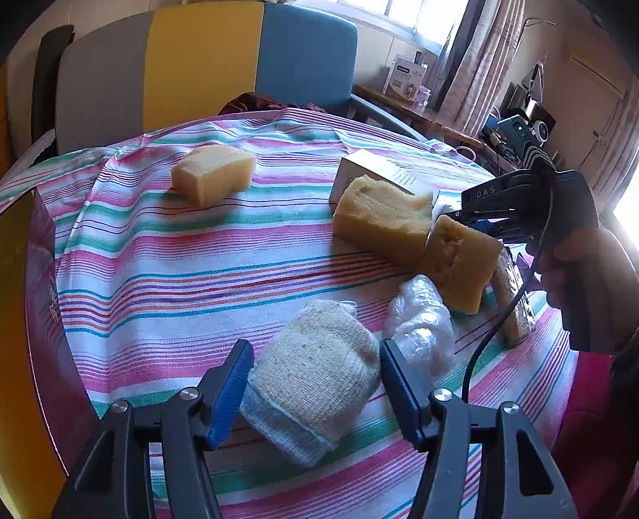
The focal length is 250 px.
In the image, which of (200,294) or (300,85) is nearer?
(200,294)

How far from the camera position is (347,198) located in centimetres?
19.2

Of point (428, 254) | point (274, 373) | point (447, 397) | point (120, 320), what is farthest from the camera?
point (428, 254)

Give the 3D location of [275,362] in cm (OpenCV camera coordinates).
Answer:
(-1.8, 4.3, 9.8)

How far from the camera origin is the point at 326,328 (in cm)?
10.7

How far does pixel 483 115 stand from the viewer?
47.74 inches

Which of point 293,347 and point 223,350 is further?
point 223,350

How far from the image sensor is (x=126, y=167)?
0.230 meters

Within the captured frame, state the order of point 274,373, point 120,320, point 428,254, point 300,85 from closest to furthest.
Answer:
point 274,373
point 120,320
point 428,254
point 300,85

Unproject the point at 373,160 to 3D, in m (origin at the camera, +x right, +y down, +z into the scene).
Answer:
(0.055, -0.102, 0.240)

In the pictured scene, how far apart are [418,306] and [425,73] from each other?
1682 mm

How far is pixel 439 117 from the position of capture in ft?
3.389

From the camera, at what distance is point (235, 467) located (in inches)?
3.27

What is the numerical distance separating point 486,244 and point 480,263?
1.7 centimetres

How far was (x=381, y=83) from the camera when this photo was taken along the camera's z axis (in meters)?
1.118

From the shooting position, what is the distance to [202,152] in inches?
7.82

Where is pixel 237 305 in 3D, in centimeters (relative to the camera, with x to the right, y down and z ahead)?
(-5.1, 2.8, 14.9)

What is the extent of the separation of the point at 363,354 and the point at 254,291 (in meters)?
0.085

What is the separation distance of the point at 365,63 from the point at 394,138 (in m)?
0.913

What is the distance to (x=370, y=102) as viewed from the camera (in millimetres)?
1005

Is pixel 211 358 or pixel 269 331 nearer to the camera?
pixel 211 358

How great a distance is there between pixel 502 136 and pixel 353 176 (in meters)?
2.070

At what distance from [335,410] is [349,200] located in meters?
0.150
